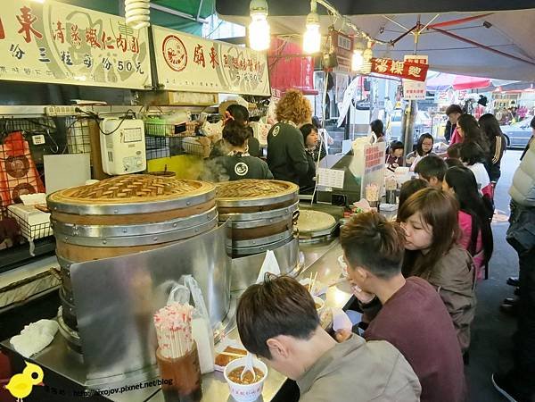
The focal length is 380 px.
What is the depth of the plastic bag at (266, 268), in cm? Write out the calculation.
Endpoints: (272, 250), (260, 282)
Real size ≈ 15.3 cm
Size in pixels = √((272 - 260)² + (282 - 250)²) = 34 px
Distance = focal length · real size / size in pixels = 380 · 15.3 / 34 = 171.0 cm
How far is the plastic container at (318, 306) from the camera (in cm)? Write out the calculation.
Endpoints: (315, 296), (320, 314)
Real size ≈ 8.3 cm
Size in pixels = √((320 - 315)² + (314 - 296)²) = 19 px
Distance = focal length · real size / size in pixels = 380 · 8.3 / 19 = 166.0 cm
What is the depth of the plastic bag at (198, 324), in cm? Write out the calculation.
Endpoints: (191, 275), (210, 372)
Real size ≈ 32.1 cm
Size in pixels = √((210 - 191)² + (372 - 275)²) = 99 px
Distance = focal length · real size / size in pixels = 380 · 32.1 / 99 = 123.2 cm
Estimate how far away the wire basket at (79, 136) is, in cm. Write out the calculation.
Endpoints: (78, 118), (78, 153)
Real size ≈ 26.3 cm
Size in pixels = 153 - 118 = 35 px
Distance = focal length · real size / size in pixels = 380 · 26.3 / 35 = 285.5 cm
